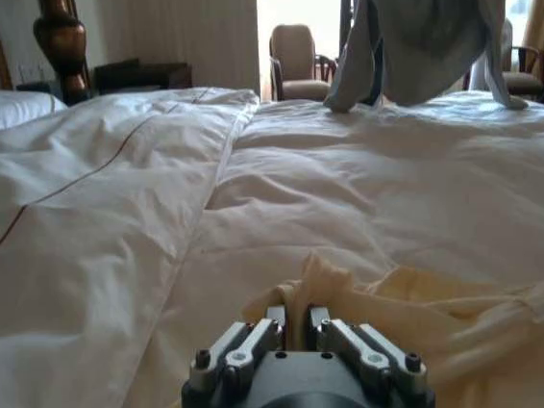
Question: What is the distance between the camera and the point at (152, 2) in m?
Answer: 2.780m

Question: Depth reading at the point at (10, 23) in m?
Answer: 1.514m

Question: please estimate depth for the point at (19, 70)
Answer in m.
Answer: 1.553m

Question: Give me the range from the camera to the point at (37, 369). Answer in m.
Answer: 0.221m

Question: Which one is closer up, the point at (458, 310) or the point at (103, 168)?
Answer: The point at (458, 310)

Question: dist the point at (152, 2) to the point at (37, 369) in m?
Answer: 3.048m

